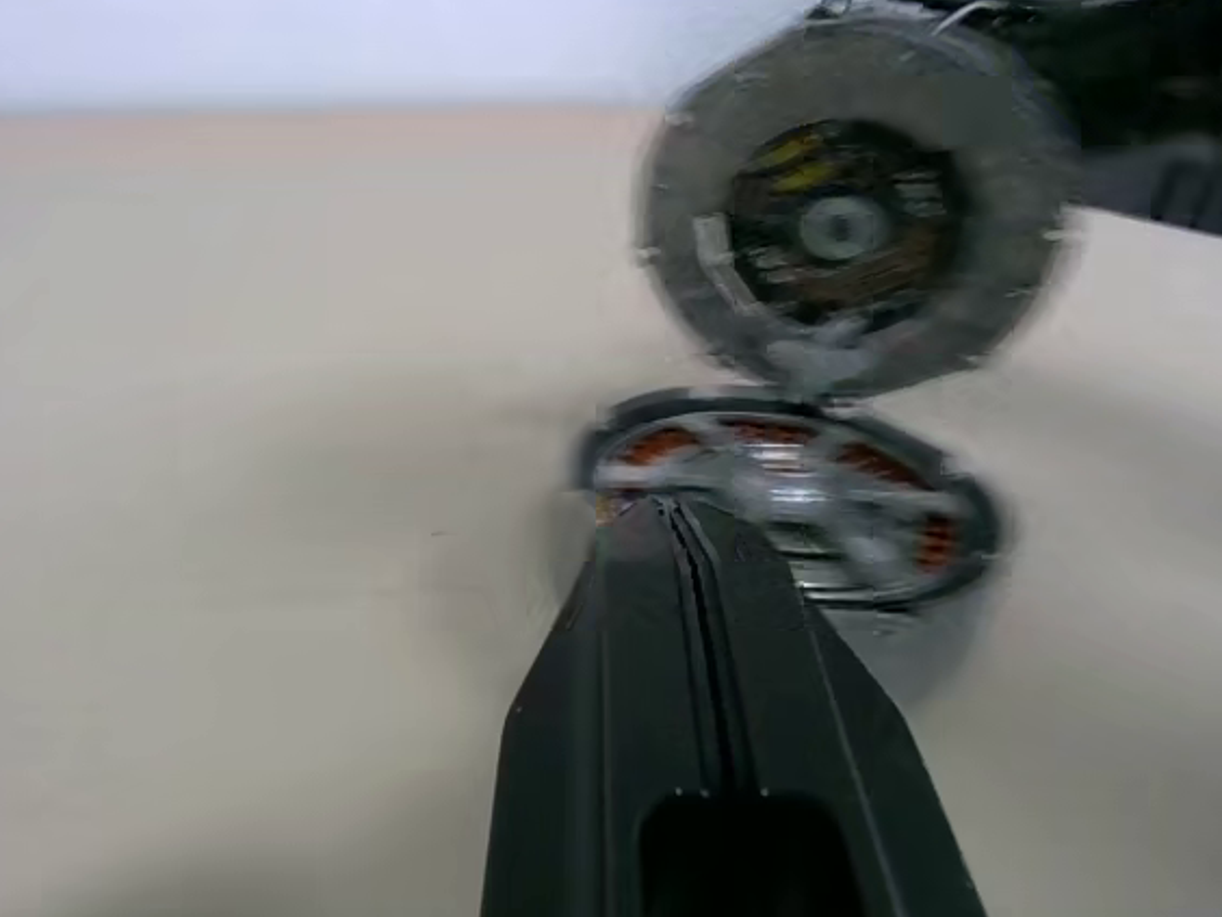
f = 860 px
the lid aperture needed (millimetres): 78
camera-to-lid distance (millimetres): 157
